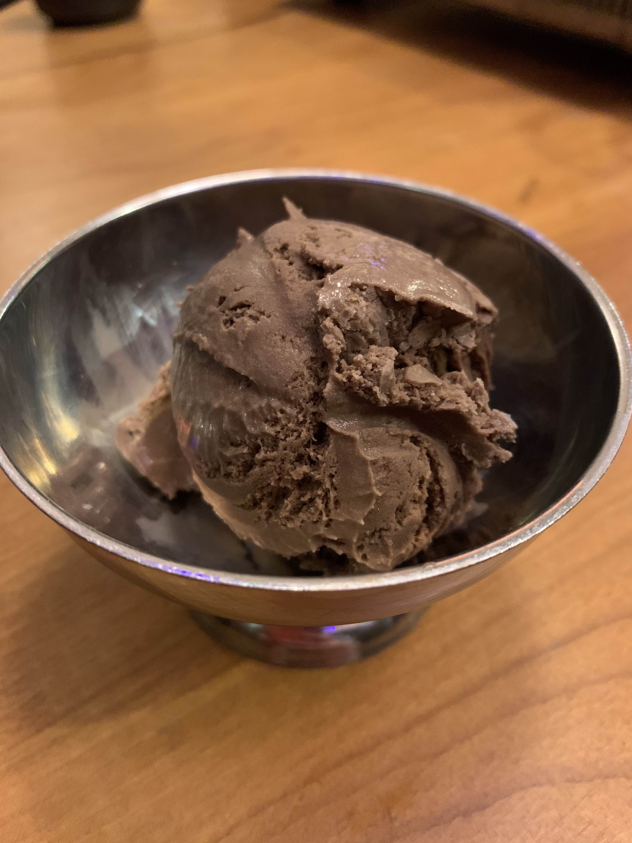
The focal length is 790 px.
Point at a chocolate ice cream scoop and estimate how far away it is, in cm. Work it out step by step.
Position in the image: (335, 391)
Endpoints: (244, 233), (419, 549)
Apparent size = sqrt((419 - 244)^2 + (549 - 233)^2) = 361 px
Physical size ≈ 6.8 cm
Distance from the camera = focal length * physical size / apparent size = 790 * 6.8 / 361 = 14.9 cm
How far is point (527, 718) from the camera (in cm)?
14.8
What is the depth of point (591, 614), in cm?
16.4
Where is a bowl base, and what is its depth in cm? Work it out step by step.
Position in the image: (308, 640)
Endpoints: (211, 636), (414, 625)
Apparent size = sqrt((414 - 211)^2 + (636 - 625)^2) = 203 px
Physical size ≈ 4.0 cm
Distance from the camera = focal length * physical size / apparent size = 790 * 4.0 / 203 = 15.6 cm
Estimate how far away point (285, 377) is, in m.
0.144
